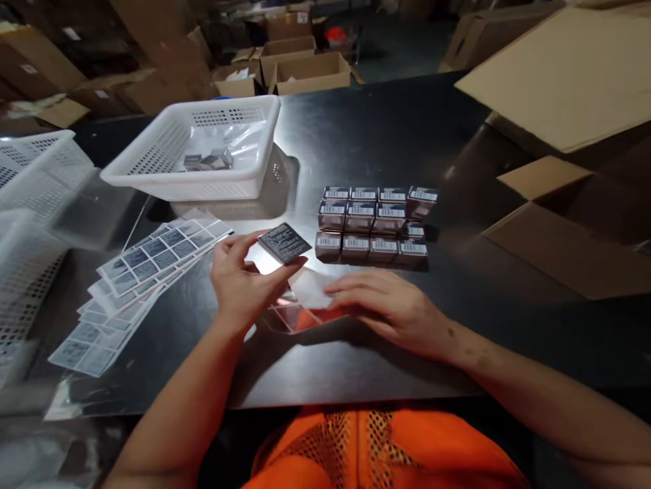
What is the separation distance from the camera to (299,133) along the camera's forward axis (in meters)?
0.729

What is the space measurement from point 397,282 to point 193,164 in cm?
57.1

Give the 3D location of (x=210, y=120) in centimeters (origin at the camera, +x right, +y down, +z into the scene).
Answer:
(-32.9, -47.1, 56.7)

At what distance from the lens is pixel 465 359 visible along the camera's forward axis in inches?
8.07

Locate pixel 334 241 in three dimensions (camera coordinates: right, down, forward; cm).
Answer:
(1.3, -0.6, 34.6)

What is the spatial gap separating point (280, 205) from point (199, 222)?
183 millimetres

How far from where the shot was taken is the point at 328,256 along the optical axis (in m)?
0.370

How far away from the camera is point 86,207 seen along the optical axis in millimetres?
618

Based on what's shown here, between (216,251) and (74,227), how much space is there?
0.661 meters

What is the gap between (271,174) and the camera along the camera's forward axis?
0.523 metres

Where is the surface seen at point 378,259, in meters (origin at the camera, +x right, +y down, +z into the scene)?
(0.085, 0.031, 0.361)

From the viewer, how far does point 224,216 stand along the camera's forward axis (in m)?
0.446

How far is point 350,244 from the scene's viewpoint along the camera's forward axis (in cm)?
34.2

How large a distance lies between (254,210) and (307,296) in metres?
0.315

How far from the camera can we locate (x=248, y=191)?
434 mm

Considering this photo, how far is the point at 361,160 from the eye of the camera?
2.332 feet
